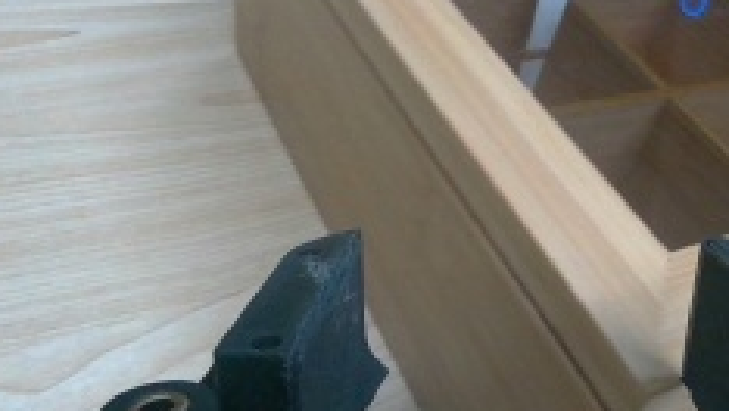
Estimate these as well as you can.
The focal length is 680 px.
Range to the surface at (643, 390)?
Roughly 3.4 inches.
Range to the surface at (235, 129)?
Roughly 10.3 inches.
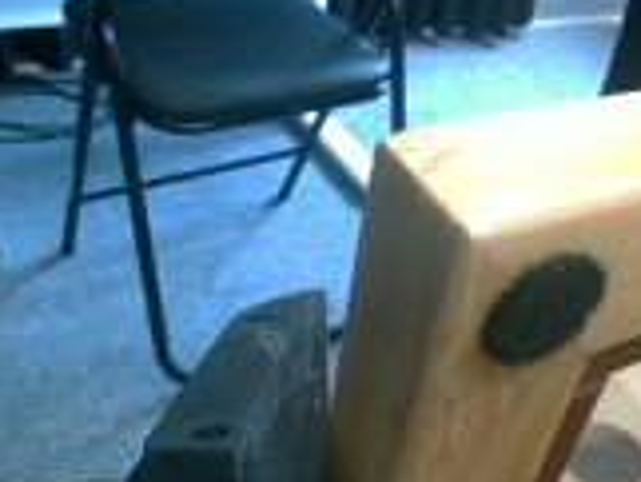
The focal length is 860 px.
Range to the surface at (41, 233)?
Roughly 61.0 inches.
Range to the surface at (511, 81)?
Roughly 87.7 inches.
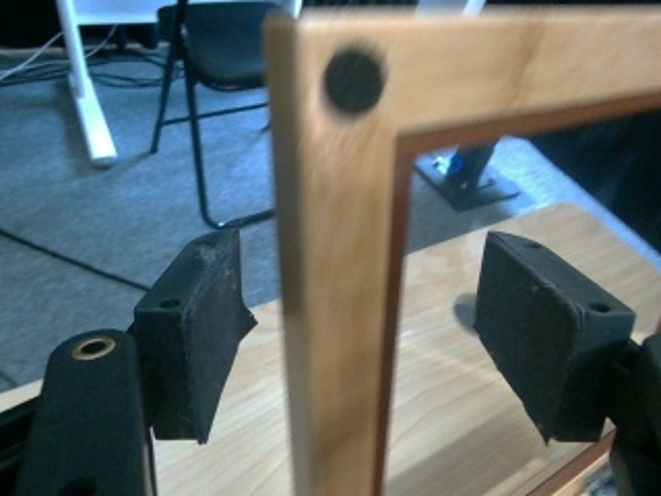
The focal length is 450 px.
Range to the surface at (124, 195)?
Roughly 47.5 inches.
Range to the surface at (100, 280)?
Roughly 40.4 inches.
